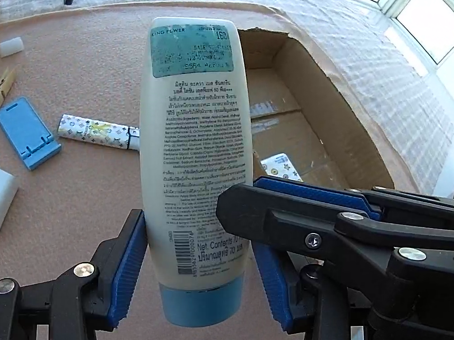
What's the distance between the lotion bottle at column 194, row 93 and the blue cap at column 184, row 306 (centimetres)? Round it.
9 centimetres
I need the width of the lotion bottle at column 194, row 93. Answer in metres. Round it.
0.04 metres
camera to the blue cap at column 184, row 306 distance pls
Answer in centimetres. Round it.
11 centimetres
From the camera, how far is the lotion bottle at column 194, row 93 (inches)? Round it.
4 inches
